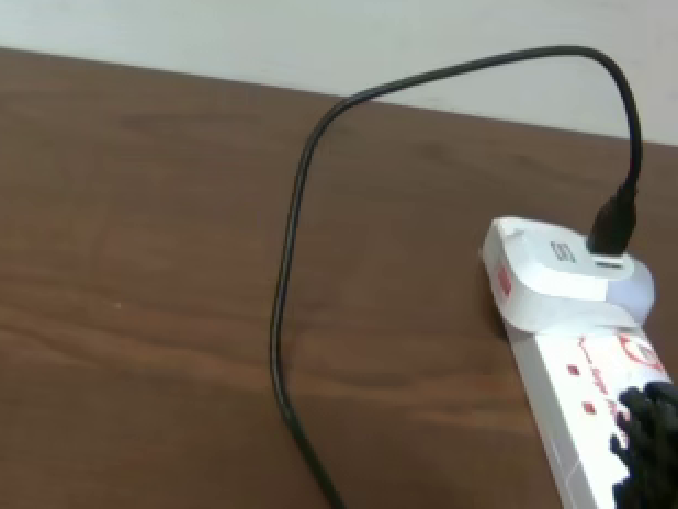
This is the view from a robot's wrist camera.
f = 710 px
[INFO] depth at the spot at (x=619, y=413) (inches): 11.3
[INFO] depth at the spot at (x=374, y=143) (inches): 21.3
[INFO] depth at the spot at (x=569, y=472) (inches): 12.0
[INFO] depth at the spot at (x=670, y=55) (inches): 23.6
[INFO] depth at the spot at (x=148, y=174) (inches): 17.8
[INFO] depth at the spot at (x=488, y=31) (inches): 23.0
